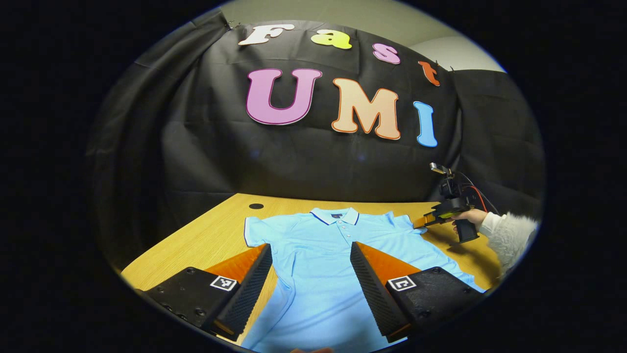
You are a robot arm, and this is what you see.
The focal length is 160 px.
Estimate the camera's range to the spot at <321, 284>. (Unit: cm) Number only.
20.3
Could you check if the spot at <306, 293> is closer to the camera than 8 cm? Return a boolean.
False
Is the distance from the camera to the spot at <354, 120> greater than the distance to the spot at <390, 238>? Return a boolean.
True
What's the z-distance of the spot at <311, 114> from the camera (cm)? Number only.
57.7
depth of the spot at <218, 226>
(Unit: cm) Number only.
35.2
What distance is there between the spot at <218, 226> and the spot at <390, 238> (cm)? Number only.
45.3
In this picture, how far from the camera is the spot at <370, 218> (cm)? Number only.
47.3
